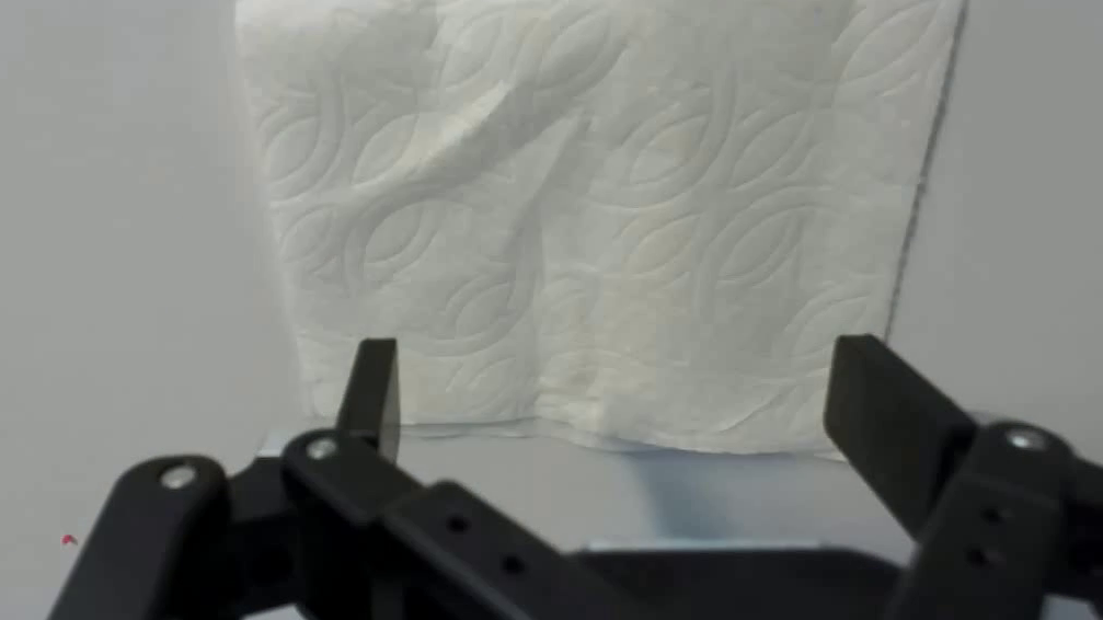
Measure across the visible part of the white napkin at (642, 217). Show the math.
Actual span ~ 18.2 cm
Edge pixels: (270, 231), (914, 208)
Apparent span = sqrt((914 - 270)**2 + (231 - 208)**2) = 644 px
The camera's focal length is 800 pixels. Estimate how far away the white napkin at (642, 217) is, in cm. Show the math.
Distance from the camera = focal length * actual span / apparent span = 800 * 18.2 / 644 = 22.6 cm
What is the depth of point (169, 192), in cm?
24.4
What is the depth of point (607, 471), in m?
0.273
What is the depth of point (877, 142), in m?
0.208
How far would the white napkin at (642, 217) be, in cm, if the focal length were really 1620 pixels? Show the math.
Distance from the camera = focal length * actual span / apparent span = 1620 * 18.2 / 644 = 45.8 cm
